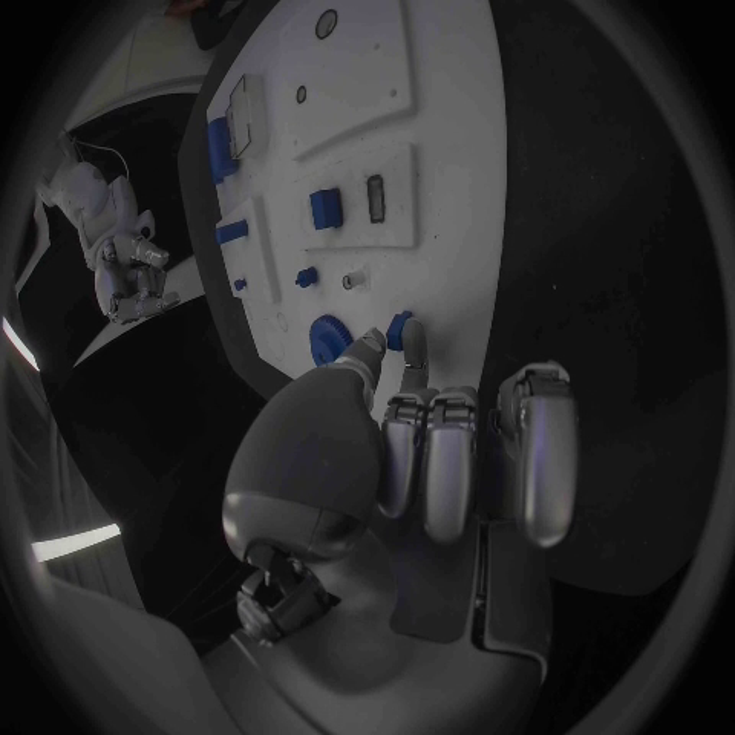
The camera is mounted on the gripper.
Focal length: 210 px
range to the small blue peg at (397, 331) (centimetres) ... 13.6
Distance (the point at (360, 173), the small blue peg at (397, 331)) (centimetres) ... 8.7
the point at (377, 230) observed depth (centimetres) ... 12.6
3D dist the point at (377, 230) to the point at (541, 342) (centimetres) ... 11.9
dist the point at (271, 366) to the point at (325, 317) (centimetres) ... 24.4
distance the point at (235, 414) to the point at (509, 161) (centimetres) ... 181.8
